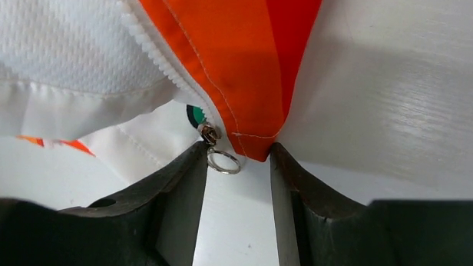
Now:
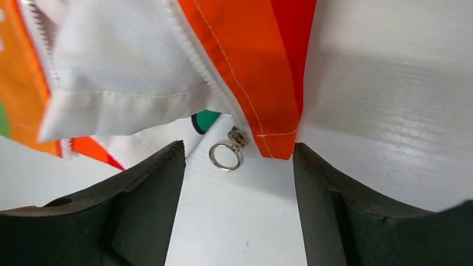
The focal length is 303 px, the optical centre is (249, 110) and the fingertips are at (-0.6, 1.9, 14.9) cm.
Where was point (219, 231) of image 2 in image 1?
[218, 233]
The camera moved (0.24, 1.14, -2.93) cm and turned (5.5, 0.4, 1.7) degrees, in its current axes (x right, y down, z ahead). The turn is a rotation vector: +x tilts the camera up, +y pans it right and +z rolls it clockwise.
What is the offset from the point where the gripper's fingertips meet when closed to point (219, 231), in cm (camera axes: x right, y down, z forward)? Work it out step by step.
Match in image 1: (218, 233)
Lens distortion: small
With the camera's turn undone = (218, 233) rotated by (-5.5, -0.4, -1.7) degrees = (219, 269)
Shift in y = 269 - 231 = 38 px
Pixels from centre = 269 - 110 = 159 px
Depth = (focal length · move down - pixels from centre · move ahead) / shift = (303 · 1.14 - 159 · (-2.93)) / 38 = (345.42 - (-465.87)) / 38 = 811.29 / 38 = 21.3 cm
Right of the camera = (x - centre x) · depth / focal length = (219 - 249) · 21.3 / 303 = -2.1 cm
Down from the camera = (y - centre y) · depth / focal length = (231 - 110) · 21.3 / 303 = 8.5 cm
From the fingertips = (right, down, depth) - fingertips = (-2.1, 8.5, 21.3) - (-0.6, 1.9, 14.9) = (-1.5, 6.6, 6.4) cm
Between the fingers? no
